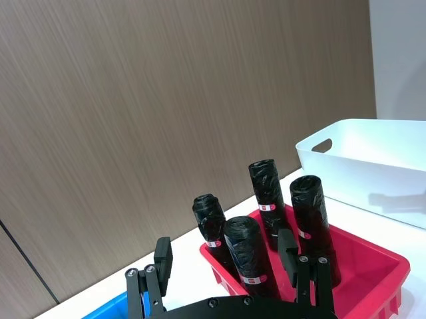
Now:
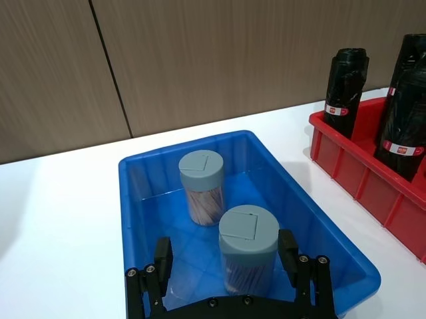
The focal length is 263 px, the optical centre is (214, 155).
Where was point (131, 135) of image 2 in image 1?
[57, 301]
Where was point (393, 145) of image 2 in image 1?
[243, 277]
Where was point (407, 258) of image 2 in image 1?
out of view
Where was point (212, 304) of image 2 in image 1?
on the gripper
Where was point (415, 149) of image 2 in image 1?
[259, 278]
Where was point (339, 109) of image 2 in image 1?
[214, 243]
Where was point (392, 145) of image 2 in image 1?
[243, 277]
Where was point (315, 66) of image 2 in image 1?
[212, 184]
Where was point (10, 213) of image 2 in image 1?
out of view
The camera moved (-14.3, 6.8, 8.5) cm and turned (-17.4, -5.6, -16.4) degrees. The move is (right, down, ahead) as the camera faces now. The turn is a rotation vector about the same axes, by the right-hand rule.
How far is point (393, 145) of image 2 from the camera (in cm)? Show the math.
Same point in image 1: (243, 277)
Lens distortion: small
Corrected for the turn = (243, 277) rotated by (17.4, 5.6, 16.4) degrees = (243, 197)
Disparity in x = 243 - 393 = -150 px
Pixels from centre = 243 - 214 = 29 px
Depth = (focal length * move right - pixels from centre * move ahead) / disparity = (263 * (-14.3) - 29 * 8.5) / (-150) = (-3760.9 - 246.5) / (-150) = -4007.4 / (-150) = 26.7 cm
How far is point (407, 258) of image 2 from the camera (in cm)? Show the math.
Same point in image 1: out of view, so can't triangulate
Depth by eye: about 26.8 cm
